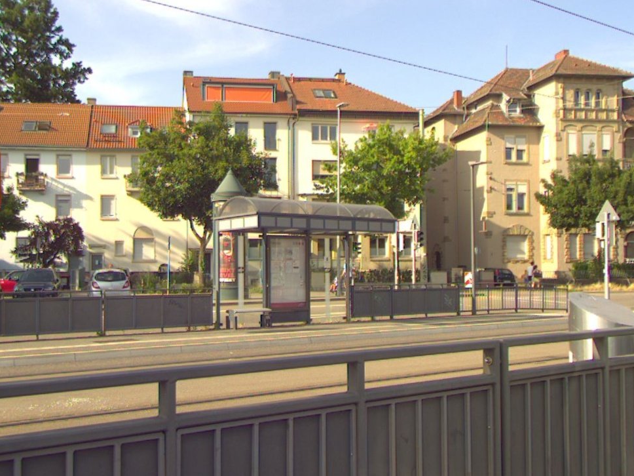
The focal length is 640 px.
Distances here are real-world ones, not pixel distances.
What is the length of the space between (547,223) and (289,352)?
4646cm

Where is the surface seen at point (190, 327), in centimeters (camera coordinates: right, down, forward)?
(-283, 191, 1408)

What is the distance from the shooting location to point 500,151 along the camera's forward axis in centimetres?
5496

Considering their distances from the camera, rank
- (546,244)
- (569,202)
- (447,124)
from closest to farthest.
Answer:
(569,202), (546,244), (447,124)

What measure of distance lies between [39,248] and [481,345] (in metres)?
34.0

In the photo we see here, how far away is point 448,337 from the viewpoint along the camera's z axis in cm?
1386

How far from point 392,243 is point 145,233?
18287 millimetres

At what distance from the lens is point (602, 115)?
54769 mm

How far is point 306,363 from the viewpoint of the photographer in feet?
32.9

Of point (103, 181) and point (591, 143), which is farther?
point (591, 143)

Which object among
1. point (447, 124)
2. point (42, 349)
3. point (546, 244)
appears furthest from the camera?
point (447, 124)

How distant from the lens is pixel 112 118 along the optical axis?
4884 centimetres

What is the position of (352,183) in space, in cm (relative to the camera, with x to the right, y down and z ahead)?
(230, -359, 4578)

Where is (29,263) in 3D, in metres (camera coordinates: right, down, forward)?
(-21.01, 1.75, 44.64)

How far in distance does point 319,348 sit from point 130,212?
37.7 meters

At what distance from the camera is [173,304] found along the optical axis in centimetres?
1458

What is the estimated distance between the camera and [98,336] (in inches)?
475

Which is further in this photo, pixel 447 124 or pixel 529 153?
pixel 447 124

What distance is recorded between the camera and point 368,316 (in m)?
17.5

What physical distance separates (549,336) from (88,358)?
28.9 ft

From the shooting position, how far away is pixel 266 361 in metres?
10.3

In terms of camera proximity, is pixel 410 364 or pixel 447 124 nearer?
pixel 410 364

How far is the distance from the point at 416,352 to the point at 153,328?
5805 millimetres
